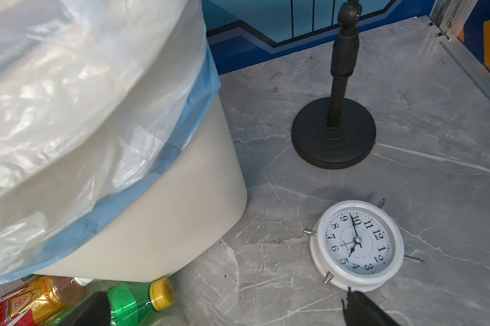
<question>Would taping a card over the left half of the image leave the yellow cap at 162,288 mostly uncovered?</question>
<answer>no</answer>
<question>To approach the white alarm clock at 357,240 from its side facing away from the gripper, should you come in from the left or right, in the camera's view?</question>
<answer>right</answer>
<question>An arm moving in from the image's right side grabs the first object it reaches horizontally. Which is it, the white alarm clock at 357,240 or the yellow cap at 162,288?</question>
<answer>the white alarm clock</answer>
